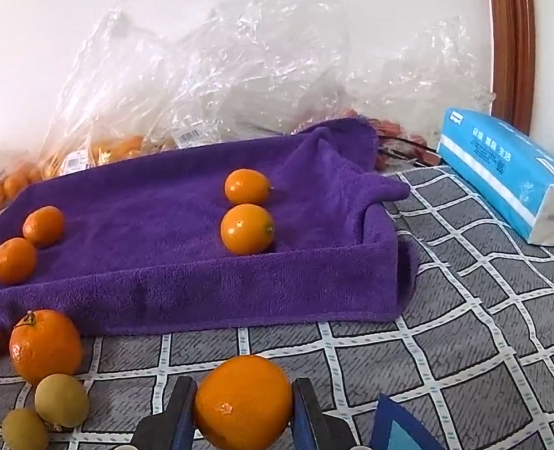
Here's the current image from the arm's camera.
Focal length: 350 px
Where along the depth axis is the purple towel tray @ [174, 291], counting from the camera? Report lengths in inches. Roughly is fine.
The purple towel tray @ [174, 291] sits about 7 in away.
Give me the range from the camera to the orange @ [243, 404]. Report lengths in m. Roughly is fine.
Around 0.09 m.
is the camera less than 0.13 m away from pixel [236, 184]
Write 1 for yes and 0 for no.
0
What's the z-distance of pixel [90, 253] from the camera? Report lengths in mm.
About 254 mm from the camera.
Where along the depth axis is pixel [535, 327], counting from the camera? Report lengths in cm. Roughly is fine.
Its depth is about 15 cm.
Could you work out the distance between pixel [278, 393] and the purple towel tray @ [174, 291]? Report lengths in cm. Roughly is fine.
Straight line: 9 cm.
